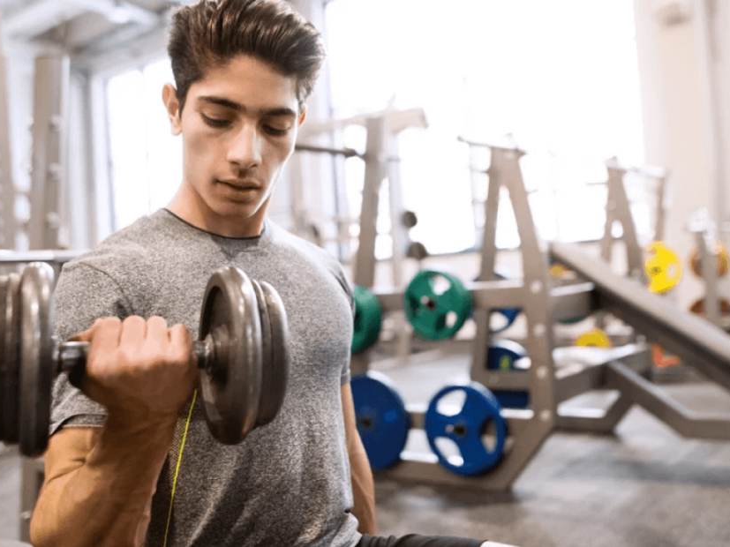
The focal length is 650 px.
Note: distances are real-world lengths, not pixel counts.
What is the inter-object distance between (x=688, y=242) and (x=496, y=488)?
323 cm

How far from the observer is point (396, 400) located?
81.8 inches

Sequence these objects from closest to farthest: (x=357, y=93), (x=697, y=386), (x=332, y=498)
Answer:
(x=332, y=498) → (x=697, y=386) → (x=357, y=93)

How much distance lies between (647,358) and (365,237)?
4.04 ft

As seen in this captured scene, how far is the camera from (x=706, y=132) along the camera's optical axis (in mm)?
4392

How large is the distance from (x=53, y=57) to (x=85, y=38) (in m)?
6.31

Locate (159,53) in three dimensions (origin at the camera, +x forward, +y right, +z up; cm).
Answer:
(764, -241, 258)

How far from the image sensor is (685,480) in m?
1.99

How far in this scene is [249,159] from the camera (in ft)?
2.37

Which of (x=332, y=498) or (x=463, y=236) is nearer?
(x=332, y=498)

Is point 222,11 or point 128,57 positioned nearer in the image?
point 222,11

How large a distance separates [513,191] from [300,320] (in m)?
1.35

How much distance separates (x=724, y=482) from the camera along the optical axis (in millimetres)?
1965

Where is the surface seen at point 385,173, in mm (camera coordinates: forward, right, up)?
(2314, 72, 354)

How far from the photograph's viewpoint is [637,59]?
15.3 feet

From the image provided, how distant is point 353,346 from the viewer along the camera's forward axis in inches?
80.9

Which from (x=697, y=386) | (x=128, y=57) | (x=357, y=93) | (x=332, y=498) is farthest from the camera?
(x=128, y=57)

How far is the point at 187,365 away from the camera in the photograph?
506 mm

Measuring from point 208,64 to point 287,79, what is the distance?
90 mm

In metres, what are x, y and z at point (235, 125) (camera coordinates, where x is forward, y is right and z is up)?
(0.74, -0.15, 0.17)

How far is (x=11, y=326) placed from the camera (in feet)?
1.53

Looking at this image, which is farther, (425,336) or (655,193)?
(655,193)

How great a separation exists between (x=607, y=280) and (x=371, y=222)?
79 centimetres
